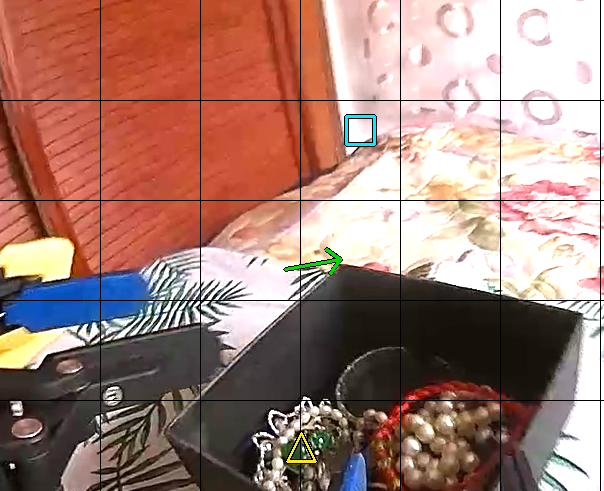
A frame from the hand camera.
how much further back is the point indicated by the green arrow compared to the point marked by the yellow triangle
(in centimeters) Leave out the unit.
71
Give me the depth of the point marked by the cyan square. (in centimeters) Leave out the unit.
241
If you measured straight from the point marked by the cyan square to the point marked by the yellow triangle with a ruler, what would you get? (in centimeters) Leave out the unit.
229
